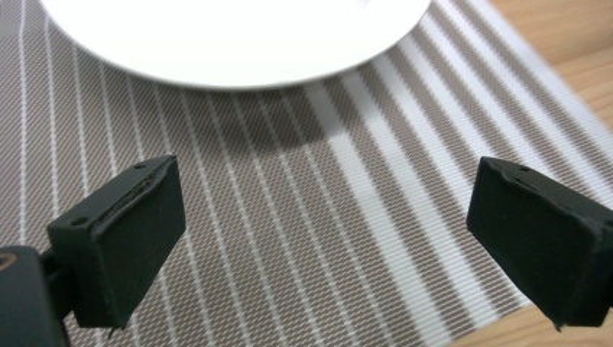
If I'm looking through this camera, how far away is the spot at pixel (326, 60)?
13.8 centimetres.

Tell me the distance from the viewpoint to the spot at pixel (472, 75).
18.4 centimetres.

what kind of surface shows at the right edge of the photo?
a light wooden tabletop

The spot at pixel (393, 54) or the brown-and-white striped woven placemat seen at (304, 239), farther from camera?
The spot at pixel (393, 54).

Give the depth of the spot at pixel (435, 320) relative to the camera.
12.4 centimetres.

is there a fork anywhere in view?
no, there's no fork in view.

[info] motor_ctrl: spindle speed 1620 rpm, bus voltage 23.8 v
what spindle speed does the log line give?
1620 rpm

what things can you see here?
a white dish, a striped placemat, a wooden table and dark gripper fingers

